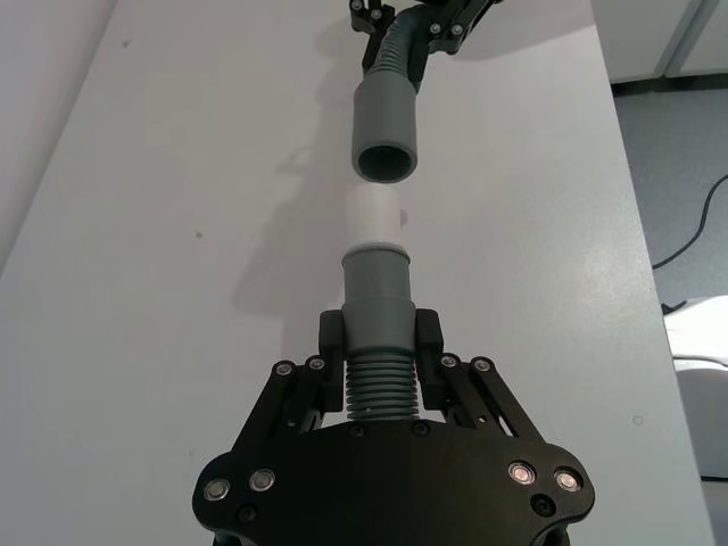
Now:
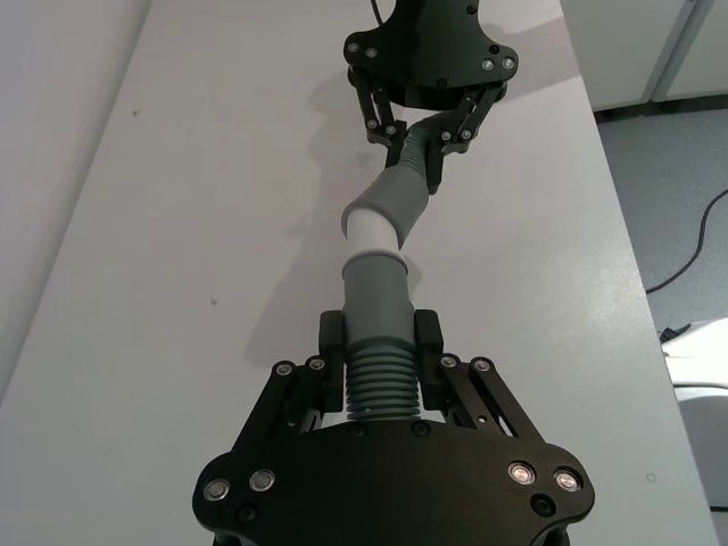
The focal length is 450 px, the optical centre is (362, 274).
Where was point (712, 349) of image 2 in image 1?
[708, 325]
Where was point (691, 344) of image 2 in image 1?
[686, 318]
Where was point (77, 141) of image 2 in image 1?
[64, 70]
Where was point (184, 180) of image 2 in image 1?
[175, 114]
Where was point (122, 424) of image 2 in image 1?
[100, 352]
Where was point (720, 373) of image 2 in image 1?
[714, 348]
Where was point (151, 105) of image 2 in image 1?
[144, 37]
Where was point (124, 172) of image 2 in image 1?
[112, 103]
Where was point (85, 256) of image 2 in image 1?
[69, 185]
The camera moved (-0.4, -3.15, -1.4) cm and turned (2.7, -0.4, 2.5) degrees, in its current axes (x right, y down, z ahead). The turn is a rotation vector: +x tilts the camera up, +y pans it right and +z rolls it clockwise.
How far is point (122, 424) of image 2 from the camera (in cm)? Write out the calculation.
In image 1: (100, 352)
Lens distortion: small
Corrected for the turn = (100, 352) rotated by (-2.7, 0.4, -2.5) degrees = (106, 385)
Shift in y = 385 - 424 = -39 px
Pixels from centre = 385 - 274 = 111 px
Depth = (focal length · move down - pixels from centre · move ahead) / shift = (450 · (-3.15) - 111 · (-1.4)) / (-39) = (-1417.5 - (-155.4)) / (-39) = -1262.1 / (-39) = 32.4 cm
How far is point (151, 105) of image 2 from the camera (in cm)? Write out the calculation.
In image 1: (144, 37)
Lens distortion: small
Corrected for the turn = (144, 37) rotated by (-2.7, 0.4, -2.5) degrees = (143, 73)
Shift in y = 73 - 105 = -32 px
Pixels from centre = 73 - 274 = -201 px
Depth = (focal length · move down - pixels from centre · move ahead) / shift = (450 · (-3.15) - (-201) · (-1.4)) / (-32) = (-1417.5 - 281.4) / (-32) = -1698.9 / (-32) = 53.1 cm
